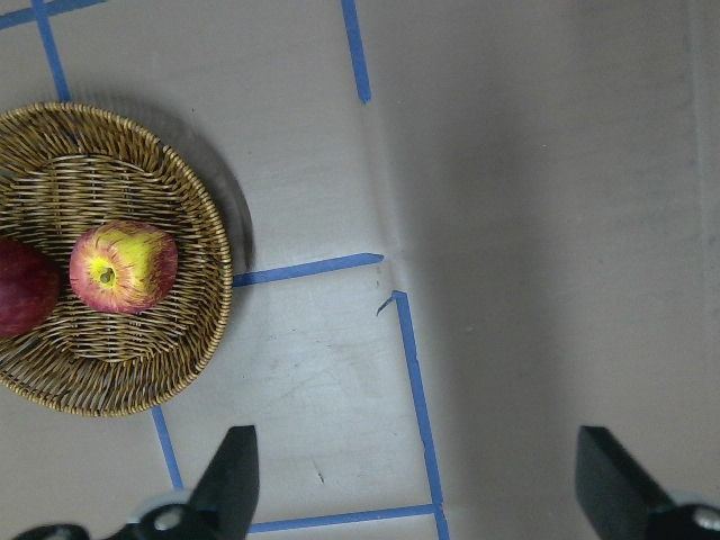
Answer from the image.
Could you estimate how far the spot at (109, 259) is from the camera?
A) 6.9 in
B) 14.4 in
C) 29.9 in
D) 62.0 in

B)

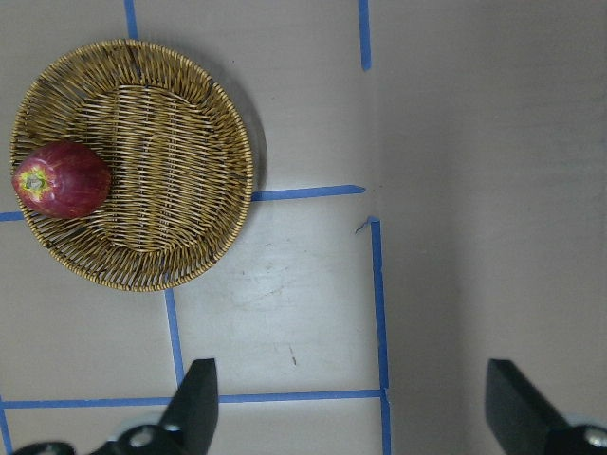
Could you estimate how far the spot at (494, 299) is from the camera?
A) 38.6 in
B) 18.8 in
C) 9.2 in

B)

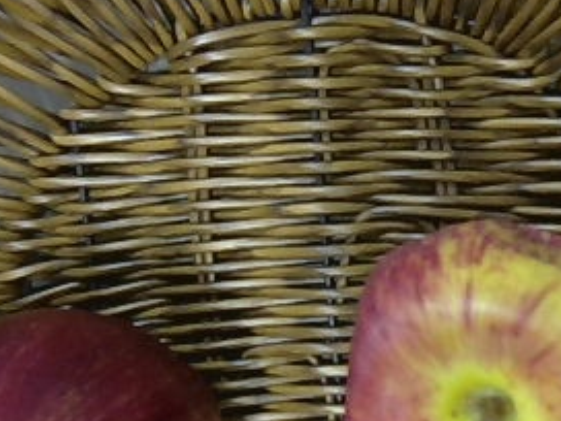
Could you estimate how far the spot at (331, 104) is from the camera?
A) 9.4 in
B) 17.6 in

A)

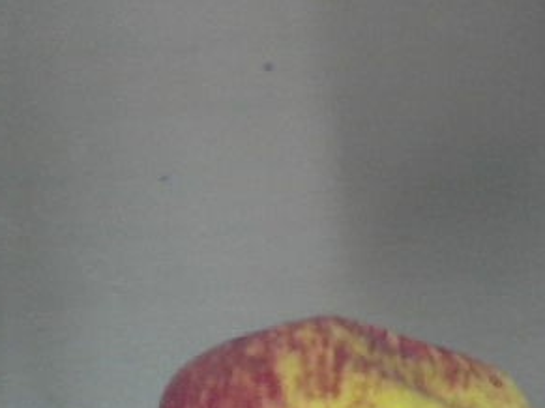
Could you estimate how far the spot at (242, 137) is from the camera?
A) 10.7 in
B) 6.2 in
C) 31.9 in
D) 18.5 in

A)

